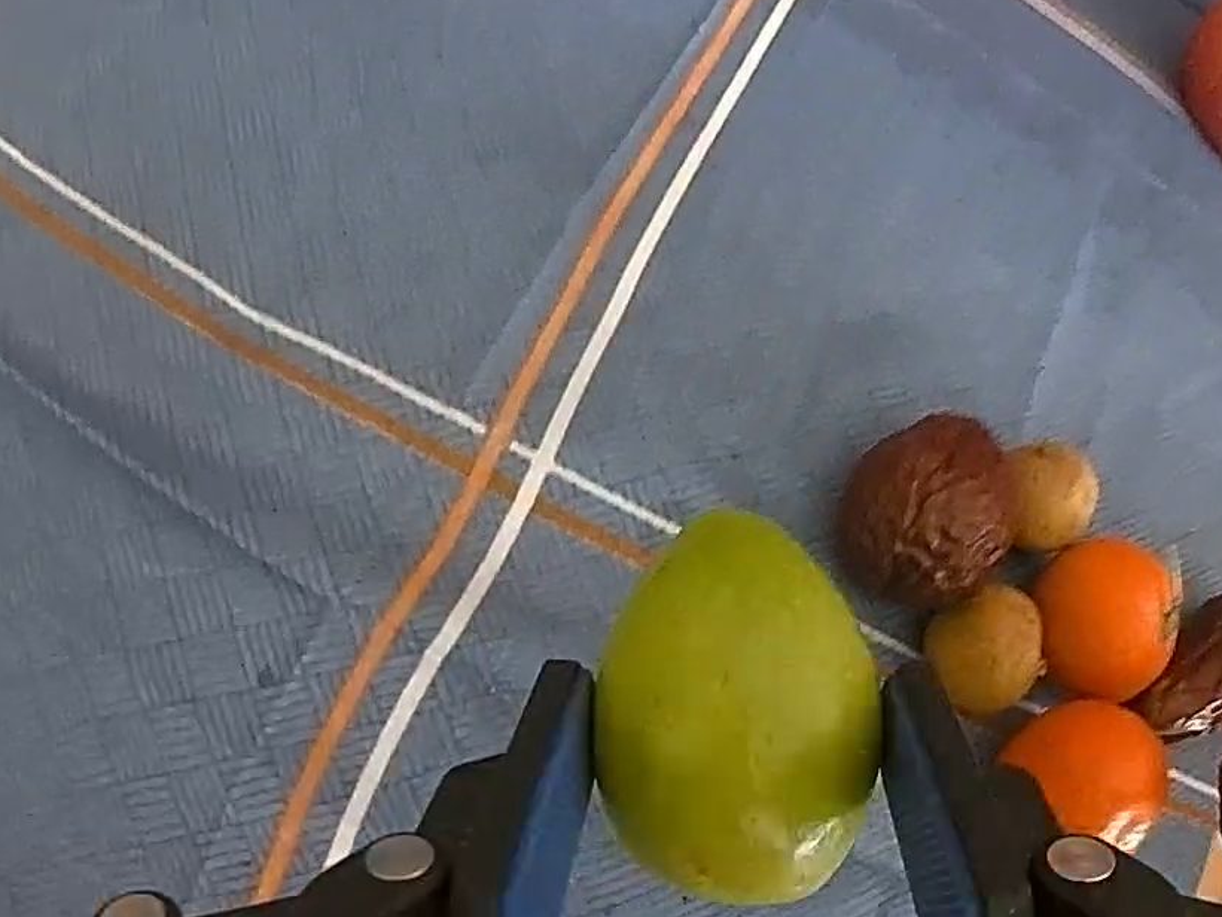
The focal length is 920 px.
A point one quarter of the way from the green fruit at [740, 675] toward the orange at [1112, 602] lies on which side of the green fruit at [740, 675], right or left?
right
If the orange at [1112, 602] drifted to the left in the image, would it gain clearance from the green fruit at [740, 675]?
no
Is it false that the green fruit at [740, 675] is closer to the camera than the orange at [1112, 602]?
no
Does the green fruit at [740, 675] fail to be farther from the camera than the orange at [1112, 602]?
yes
